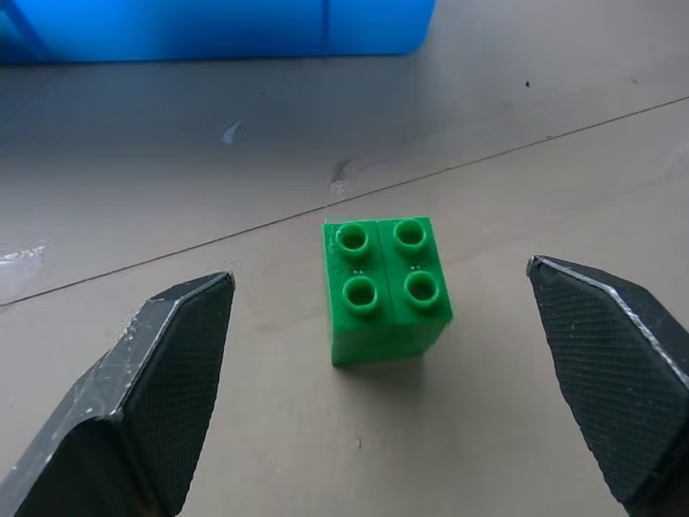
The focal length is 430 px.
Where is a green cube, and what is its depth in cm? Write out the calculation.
Location: (391, 309)
Endpoints: (328, 294), (445, 286)
Size in pixels = sqrt((445 - 328)**2 + (294 - 286)**2) = 117 px
True size ~ 3.2 cm
Depth = focal length * true size / size in pixels = 430 * 3.2 / 117 = 11.8 cm
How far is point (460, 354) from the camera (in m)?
0.14
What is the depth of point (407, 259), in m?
0.12
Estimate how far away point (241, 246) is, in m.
0.16
